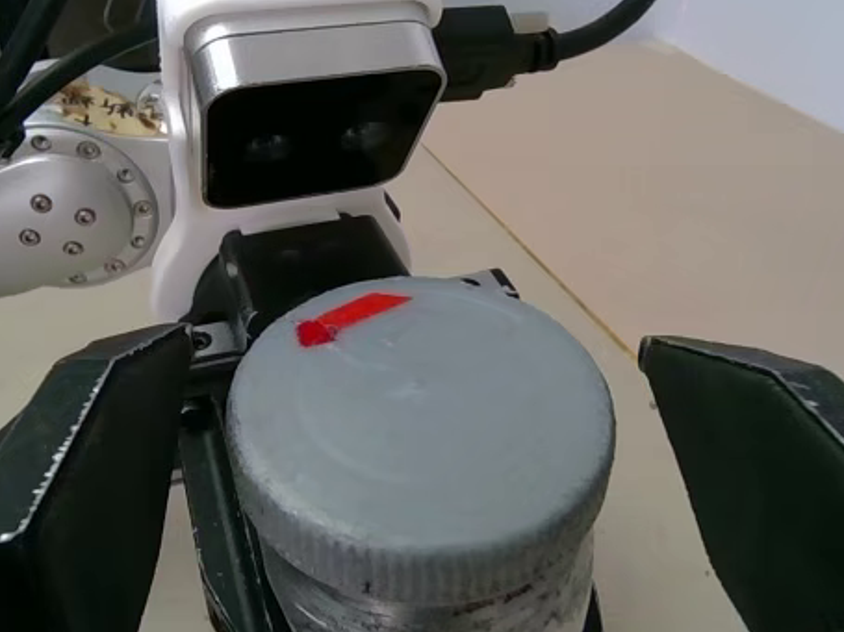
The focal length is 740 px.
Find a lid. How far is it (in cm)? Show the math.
Pixel: (422, 430)
Opposite edges: (229, 441), (613, 441)
Size in the image = 613 − 229 = 384 px
True size ≈ 4.6 cm
Depth = focal length × true size ÷ size in the image = 740 × 4.6 ÷ 384 = 8.9 cm
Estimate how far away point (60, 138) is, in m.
0.196
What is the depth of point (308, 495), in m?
0.080
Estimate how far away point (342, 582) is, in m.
0.078
